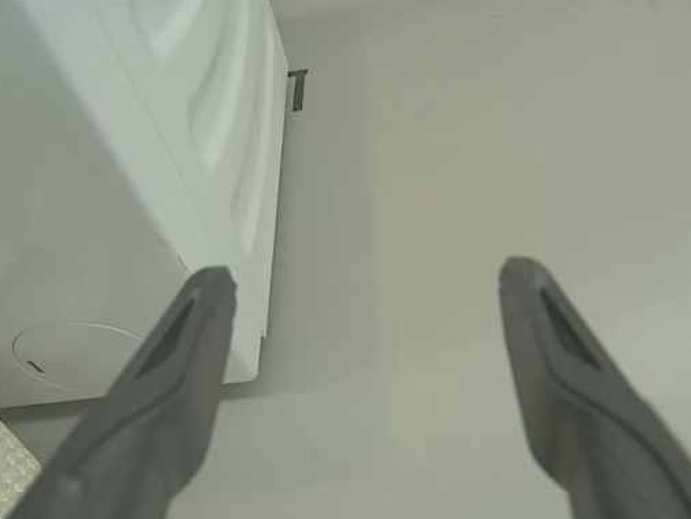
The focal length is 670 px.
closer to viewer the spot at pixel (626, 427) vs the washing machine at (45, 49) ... The spot at pixel (626, 427).
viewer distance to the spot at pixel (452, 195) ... 65 centimeters.
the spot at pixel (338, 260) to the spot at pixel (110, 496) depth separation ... 55 centimeters.
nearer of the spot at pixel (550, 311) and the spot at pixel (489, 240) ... The spot at pixel (550, 311).
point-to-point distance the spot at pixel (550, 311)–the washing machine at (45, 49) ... 27 centimeters.
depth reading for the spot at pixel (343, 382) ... 55 centimeters.
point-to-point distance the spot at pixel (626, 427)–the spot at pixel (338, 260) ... 55 centimeters.
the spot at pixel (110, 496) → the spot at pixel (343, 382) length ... 48 centimeters.
